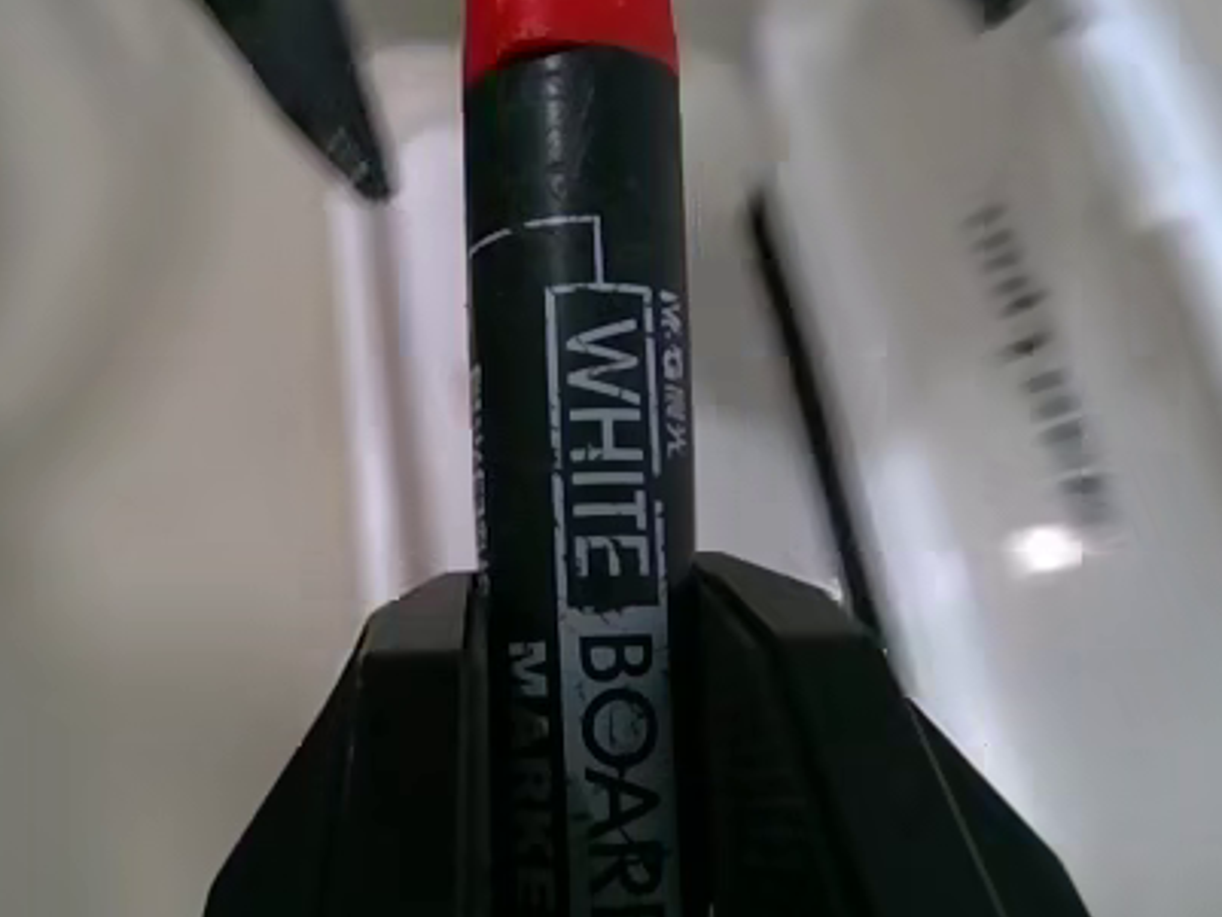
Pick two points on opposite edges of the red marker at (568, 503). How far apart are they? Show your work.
Real span ≈ 1.6 cm
Endpoints: (479, 508), (689, 498)
Apparent span = √((689 − 479)² + (508 − 498)²) = 210 px
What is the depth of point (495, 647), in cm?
8.7
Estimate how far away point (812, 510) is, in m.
0.238
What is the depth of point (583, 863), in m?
0.081
